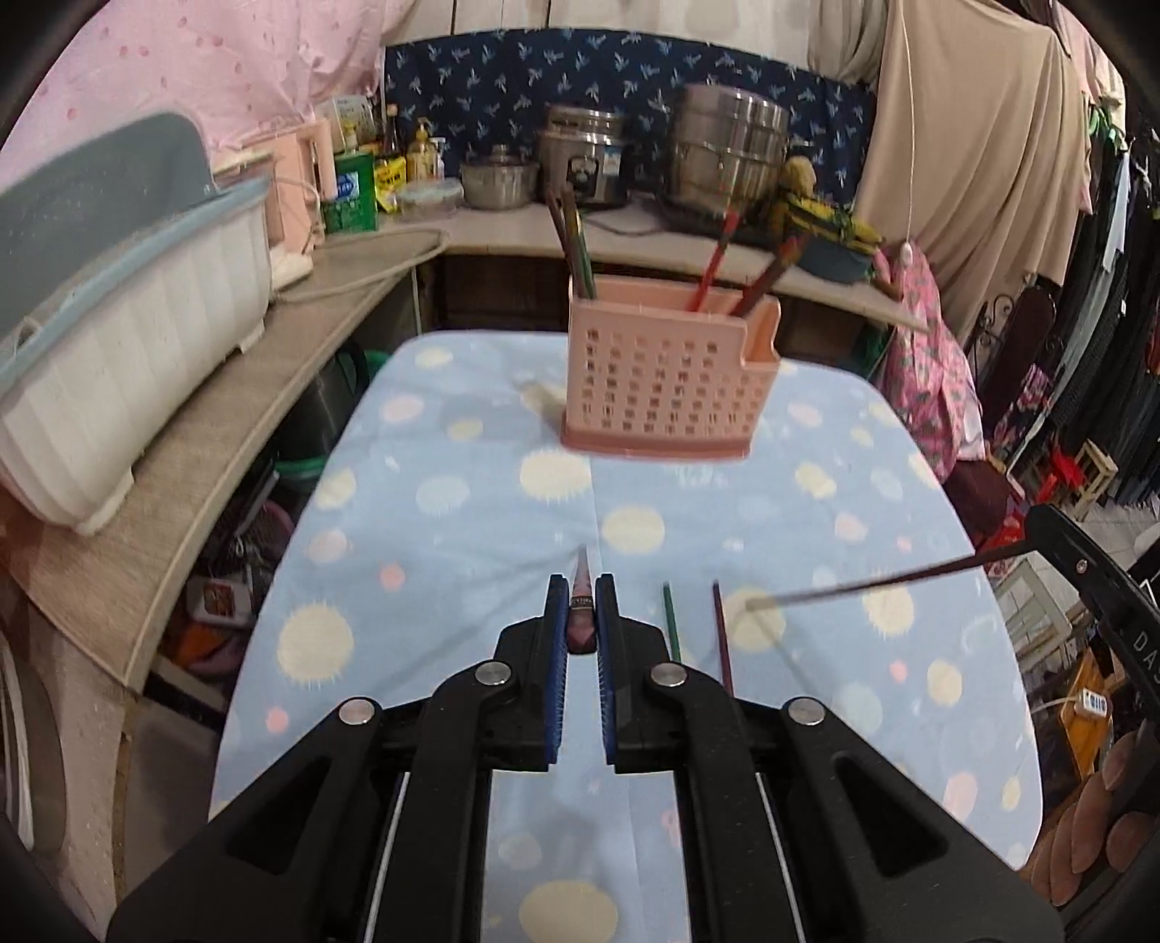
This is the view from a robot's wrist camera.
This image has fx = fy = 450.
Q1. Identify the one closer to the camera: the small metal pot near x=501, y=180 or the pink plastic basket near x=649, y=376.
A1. the pink plastic basket

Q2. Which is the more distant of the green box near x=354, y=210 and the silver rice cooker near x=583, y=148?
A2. the silver rice cooker

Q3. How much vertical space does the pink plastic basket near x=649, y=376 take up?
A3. roughly 0.141m

